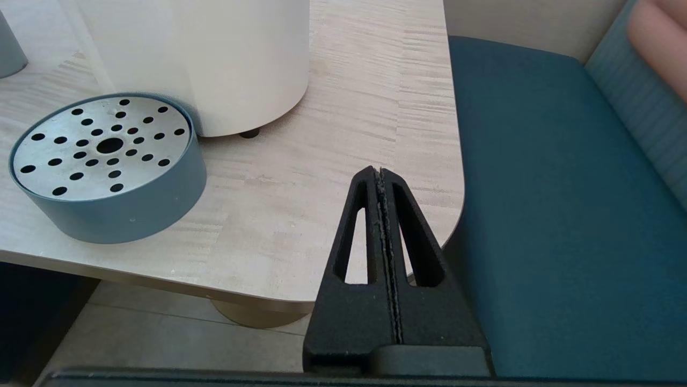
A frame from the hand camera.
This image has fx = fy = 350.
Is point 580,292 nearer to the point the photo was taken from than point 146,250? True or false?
false
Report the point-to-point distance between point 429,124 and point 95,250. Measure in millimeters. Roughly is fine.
316
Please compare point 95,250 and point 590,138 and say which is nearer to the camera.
point 95,250
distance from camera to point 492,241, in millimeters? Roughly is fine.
553
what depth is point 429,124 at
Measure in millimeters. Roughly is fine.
366
